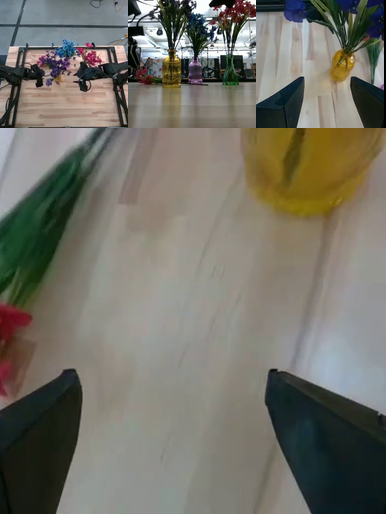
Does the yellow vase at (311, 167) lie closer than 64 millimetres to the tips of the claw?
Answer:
No
